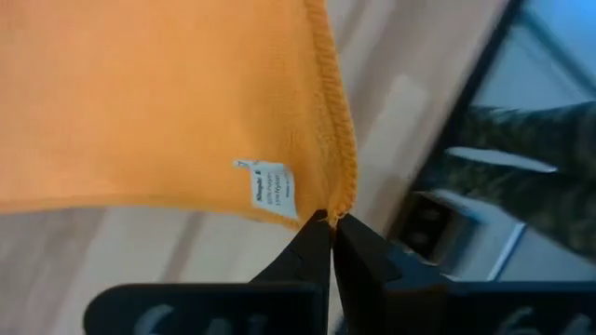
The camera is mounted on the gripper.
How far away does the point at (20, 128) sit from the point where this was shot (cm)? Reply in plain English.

About 15.0 cm from the camera.

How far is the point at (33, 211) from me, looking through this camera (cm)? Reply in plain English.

It's roughly 16.0 cm from the lens.

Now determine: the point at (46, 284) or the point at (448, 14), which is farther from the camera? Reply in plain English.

I think the point at (448, 14).

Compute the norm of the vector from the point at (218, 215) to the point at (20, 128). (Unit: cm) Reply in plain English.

Approximately 11.0 cm.

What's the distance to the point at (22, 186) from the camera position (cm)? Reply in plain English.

About 15.5 cm.

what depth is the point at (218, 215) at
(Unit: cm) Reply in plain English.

19.4 cm from the camera.

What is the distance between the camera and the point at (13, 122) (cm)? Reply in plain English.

I'd say 14.9 cm.

